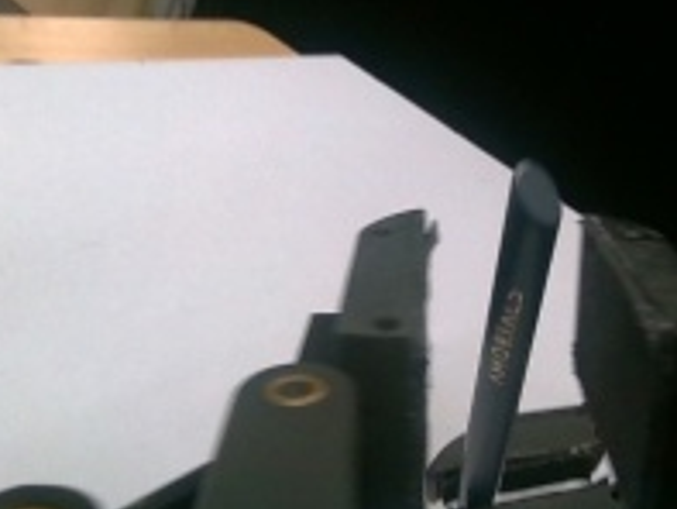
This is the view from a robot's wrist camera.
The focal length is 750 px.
Q1. Report the depth value at pixel column 462, row 287.
1) 0.388 metres
2) 0.623 metres
A1. 1

Q2. Pixel column 121, row 87 — depth?
1) 0.928 metres
2) 0.444 metres
A2. 2

Q3. Depth of pixel column 561, row 338 from the viewer?
1) 0.049 metres
2) 0.192 metres
3) 0.379 metres
4) 0.097 metres
A3. 3

Q4. What's the distance from my viewpoint to pixel column 166, row 355?
1) 0.521 metres
2) 0.971 metres
3) 0.150 metres
4) 0.279 metres
A4. 4

Q5. How far away does pixel column 493, row 108 sit from the point where this was shot?
1) 1.219 metres
2) 1.817 metres
A5. 1

